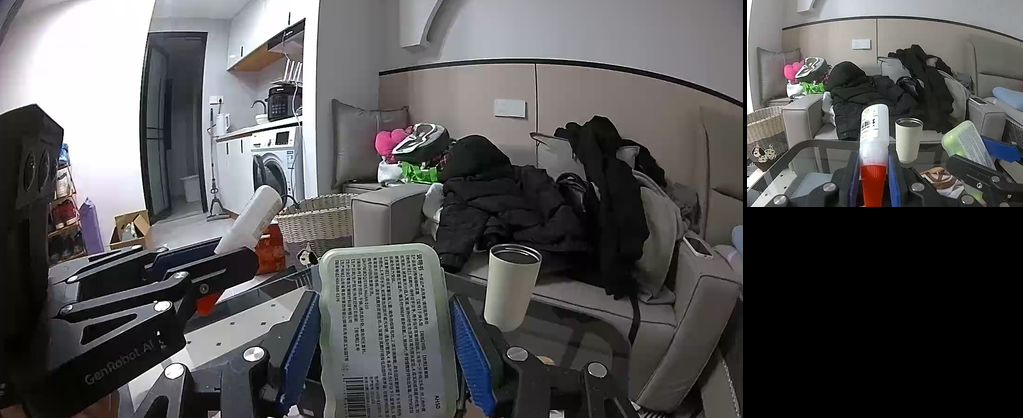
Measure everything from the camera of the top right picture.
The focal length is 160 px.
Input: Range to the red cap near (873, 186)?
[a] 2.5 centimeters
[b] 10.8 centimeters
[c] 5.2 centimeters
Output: [b]
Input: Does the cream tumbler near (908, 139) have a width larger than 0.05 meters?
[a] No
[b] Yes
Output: [b]
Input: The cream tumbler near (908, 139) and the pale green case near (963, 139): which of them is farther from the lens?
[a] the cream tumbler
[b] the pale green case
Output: [a]
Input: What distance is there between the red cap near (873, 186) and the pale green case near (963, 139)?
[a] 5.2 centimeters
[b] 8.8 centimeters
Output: [b]
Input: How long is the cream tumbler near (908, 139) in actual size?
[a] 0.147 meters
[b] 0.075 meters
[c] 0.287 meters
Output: [a]
